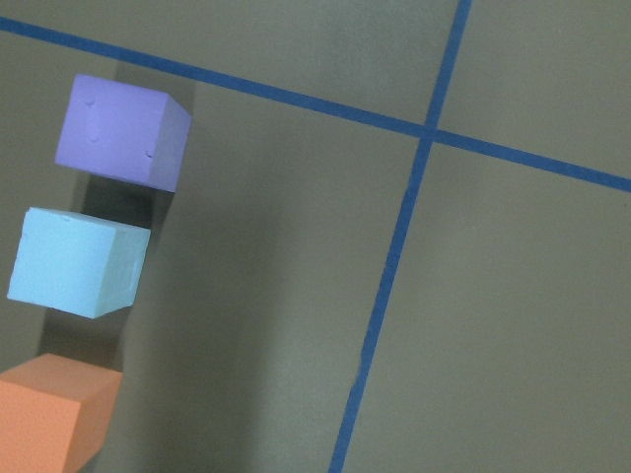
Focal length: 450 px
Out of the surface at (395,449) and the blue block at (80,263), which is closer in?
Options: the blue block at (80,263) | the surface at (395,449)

the blue block at (80,263)

